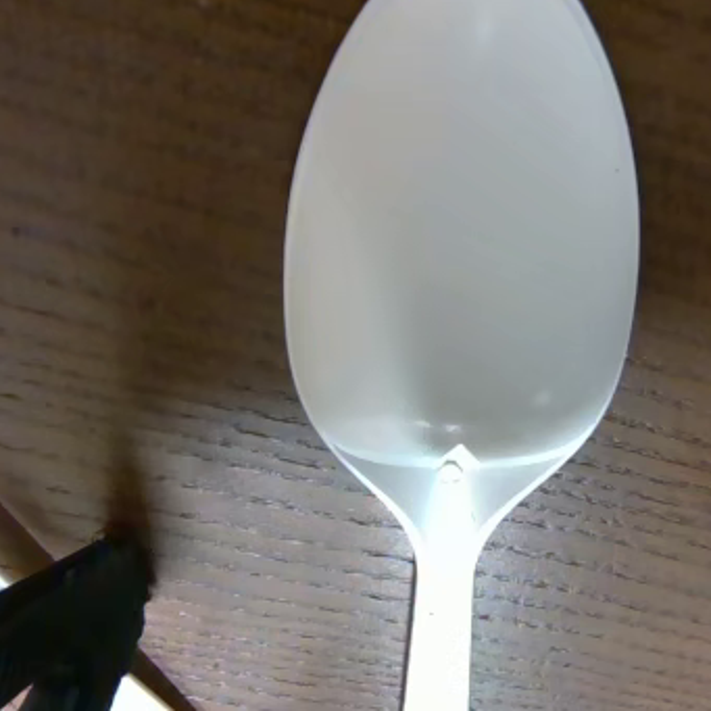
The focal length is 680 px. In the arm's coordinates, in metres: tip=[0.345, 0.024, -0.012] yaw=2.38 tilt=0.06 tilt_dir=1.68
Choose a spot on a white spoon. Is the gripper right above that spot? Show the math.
White spoon: pixel (461, 240)
Where the gripper would land: (444, 577)
Offset right in the image ≈ 0.002 m
Offset up in the image ≈ 0.052 m
Image right, in the arm's axes = (cos(yaw), sin(yaw)) = (cos(2.38), sin(2.38)) = (-0.724, 0.690)
Image up, in the arm's axes = (-sin(yaw), cos(yaw)) = (-0.690, -0.724)
Move = offset right · image right + offset up · image up = 0.002 · (-0.724, 0.690) + 0.052 · (-0.690, -0.724) = (-0.037, -0.036) m
Goal = tip + move = (0.345, 0.024) + (-0.037, -0.036) = (0.308, -0.012) m
Length of the move = √((-0.037)² + (-0.036)²) = 0.052 m
Lined up (within 0.02 m)? 0.052 ≥ 0.02, so no
